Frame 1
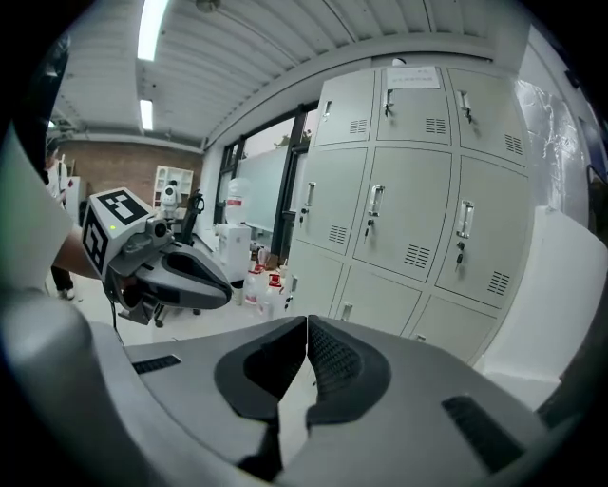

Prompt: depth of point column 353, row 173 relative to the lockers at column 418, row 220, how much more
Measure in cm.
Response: 12.2 cm

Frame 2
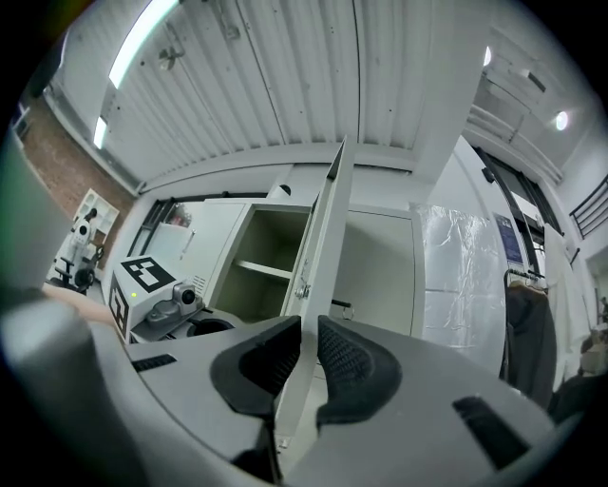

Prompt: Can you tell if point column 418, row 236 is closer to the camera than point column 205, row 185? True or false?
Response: true

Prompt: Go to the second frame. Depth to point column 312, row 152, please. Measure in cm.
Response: 121.0 cm

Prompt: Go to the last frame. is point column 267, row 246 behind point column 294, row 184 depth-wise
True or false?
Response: false

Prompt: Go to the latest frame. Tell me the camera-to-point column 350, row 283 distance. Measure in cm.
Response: 33.0 cm

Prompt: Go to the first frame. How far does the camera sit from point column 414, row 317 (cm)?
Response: 38.4 cm

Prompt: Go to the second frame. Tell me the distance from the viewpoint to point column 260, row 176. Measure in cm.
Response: 150.6 cm

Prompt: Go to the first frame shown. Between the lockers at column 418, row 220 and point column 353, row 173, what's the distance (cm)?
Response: 27.9 cm

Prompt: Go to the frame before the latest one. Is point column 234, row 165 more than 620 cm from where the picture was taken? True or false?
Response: false

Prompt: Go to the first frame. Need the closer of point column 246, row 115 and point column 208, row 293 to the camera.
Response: point column 208, row 293

